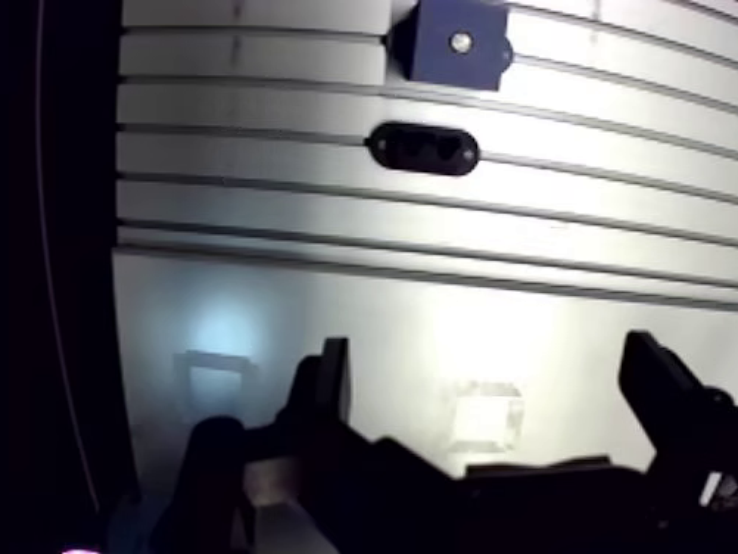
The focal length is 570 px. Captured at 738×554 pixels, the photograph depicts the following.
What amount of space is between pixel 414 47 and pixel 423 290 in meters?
0.241

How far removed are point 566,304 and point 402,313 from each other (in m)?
0.174

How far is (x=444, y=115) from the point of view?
521 millimetres

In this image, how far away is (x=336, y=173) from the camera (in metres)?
0.540

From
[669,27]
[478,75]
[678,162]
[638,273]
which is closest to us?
[478,75]

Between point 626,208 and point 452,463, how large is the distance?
0.351m

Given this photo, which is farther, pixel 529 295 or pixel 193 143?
pixel 529 295

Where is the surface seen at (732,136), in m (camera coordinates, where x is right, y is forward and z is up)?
(0.398, 0.514, 0.156)

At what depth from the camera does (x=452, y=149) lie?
1.692 feet

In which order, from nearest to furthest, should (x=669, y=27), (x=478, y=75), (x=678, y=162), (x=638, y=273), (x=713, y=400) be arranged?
(x=713, y=400) < (x=478, y=75) < (x=669, y=27) < (x=678, y=162) < (x=638, y=273)

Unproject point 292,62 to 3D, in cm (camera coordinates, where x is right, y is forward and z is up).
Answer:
(-7.3, 50.4, 20.2)

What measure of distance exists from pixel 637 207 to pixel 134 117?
526 millimetres

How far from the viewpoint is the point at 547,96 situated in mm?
511

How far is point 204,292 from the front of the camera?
56.8cm

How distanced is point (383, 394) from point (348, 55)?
353 millimetres

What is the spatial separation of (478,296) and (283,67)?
0.298 m

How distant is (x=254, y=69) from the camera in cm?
50.7

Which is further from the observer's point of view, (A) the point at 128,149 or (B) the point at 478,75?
(A) the point at 128,149

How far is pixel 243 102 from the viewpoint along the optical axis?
0.517 m

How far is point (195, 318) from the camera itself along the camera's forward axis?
57.8 cm

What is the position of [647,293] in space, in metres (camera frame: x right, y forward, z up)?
(0.310, 0.577, -0.018)

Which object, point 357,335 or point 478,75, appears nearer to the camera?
point 478,75

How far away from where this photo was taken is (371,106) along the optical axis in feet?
1.701
